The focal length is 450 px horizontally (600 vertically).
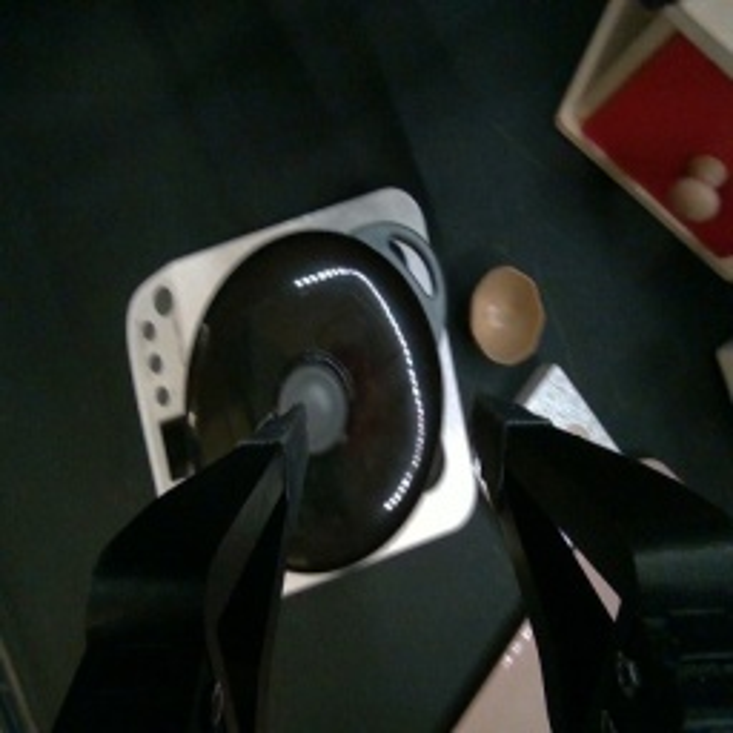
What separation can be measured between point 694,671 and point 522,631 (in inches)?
10.74

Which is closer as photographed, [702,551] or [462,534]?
[702,551]

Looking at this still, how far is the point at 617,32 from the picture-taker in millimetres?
329

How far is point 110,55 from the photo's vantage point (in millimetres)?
306

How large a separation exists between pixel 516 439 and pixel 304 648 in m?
0.243

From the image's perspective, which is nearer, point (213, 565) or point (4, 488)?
point (213, 565)

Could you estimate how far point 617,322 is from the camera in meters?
0.326

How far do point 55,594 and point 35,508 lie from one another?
0.146ft

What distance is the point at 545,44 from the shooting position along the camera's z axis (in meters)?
0.329

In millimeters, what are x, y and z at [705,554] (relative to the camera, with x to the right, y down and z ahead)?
(54, 23, 71)

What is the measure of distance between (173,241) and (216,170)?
47mm

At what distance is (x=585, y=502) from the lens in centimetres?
8.3

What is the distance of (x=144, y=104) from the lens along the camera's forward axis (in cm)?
30.7

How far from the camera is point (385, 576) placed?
30.7 centimetres

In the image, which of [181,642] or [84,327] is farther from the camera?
[84,327]

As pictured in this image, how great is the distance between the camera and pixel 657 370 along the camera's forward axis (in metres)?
0.327

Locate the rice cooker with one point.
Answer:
(310, 402)

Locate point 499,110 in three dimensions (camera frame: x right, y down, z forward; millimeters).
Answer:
(95, -138, 325)
